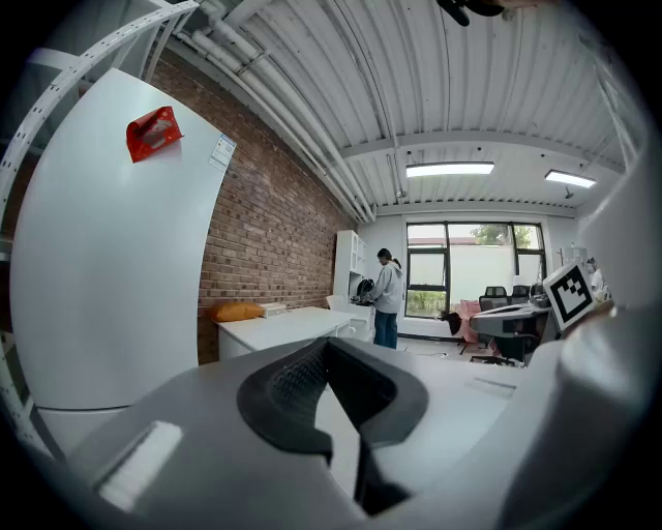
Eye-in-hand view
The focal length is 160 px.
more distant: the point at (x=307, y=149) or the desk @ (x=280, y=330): point at (x=307, y=149)
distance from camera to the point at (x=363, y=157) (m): 1.83
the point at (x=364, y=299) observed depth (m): 2.32
